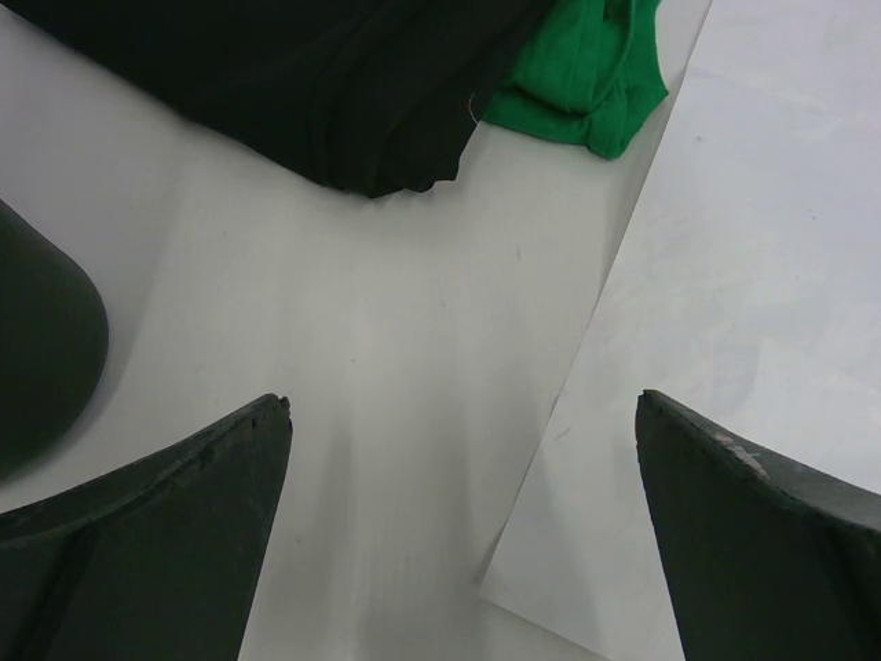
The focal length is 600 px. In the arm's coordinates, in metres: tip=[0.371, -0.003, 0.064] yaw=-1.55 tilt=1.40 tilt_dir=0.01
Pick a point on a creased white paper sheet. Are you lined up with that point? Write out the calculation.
Creased white paper sheet: pixel (822, 302)
Going straight down, the gripper lands at: (461, 467)
Error right in the image ~ 0.139 m
Error up in the image ~ 0.062 m
Image right, in the arm's axes = (cos(yaw), sin(yaw)) = (cos(-1.55), sin(-1.55)) = (0.021, -1.000)
Image up, in the arm's axes = (-sin(yaw), cos(yaw)) = (1.000, 0.021)
Move = error right * image right + error up * image up = 0.139 * (0.021, -1.000) + 0.062 * (1.000, 0.021) = (0.065, -0.138) m
Target = tip + move = (0.371, -0.003) + (0.065, -0.138) = (0.436, -0.141) m
Length of the move = sqrt(0.065**2 + (-0.138)**2) = 0.153 m
Lined up (within 0.02 m)? 0.153 >= 0.02, so no
